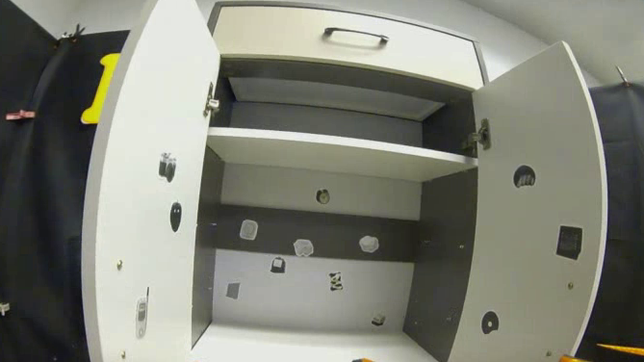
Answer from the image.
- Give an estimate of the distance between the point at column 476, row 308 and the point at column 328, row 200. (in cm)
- ~43.1 centimetres.
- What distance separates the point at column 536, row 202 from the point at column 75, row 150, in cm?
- ~107.8 centimetres.
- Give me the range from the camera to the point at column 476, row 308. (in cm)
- ~41.2 centimetres.
